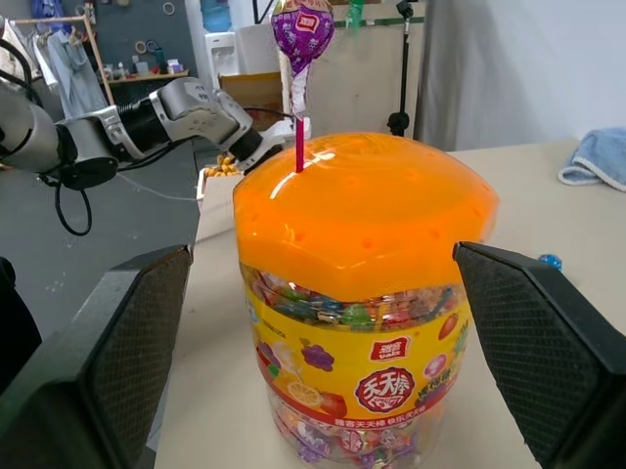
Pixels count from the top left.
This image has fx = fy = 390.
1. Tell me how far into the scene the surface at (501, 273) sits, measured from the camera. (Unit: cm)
8.1
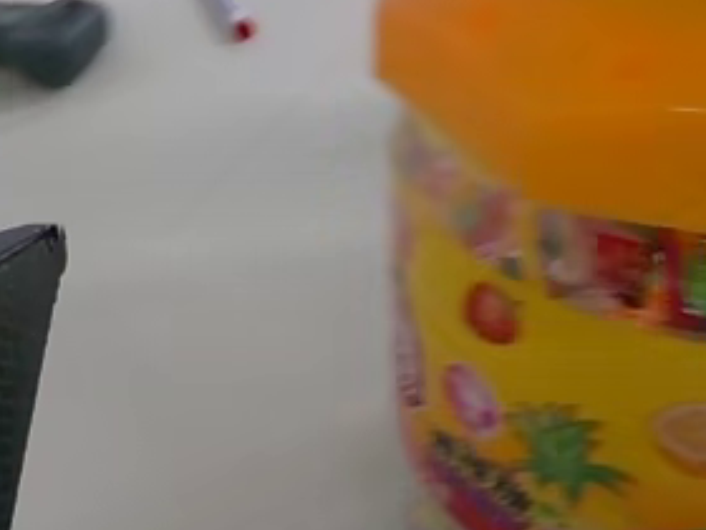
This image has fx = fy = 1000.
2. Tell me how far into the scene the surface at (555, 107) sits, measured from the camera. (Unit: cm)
13.9
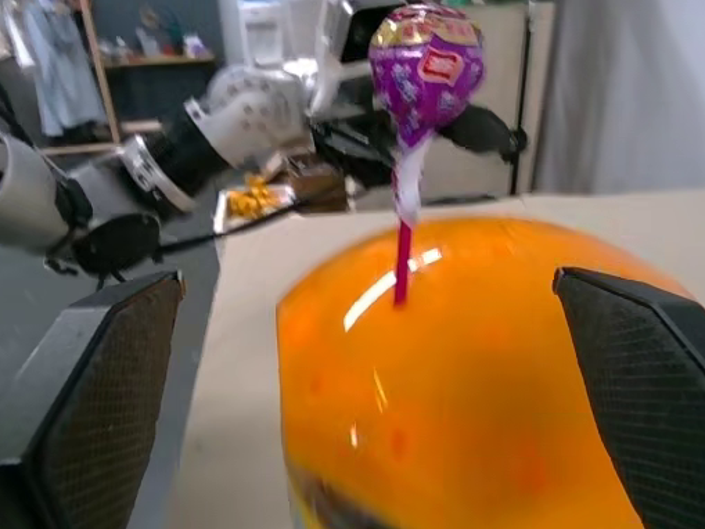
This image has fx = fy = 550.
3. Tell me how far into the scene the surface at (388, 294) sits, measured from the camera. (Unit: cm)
15.8
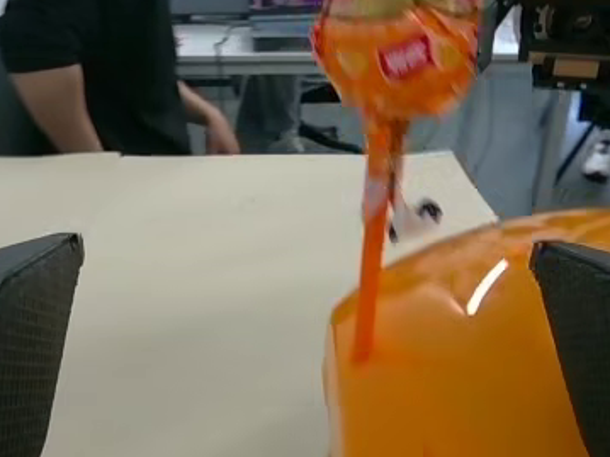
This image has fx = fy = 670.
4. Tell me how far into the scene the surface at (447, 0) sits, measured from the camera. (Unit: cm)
17.1
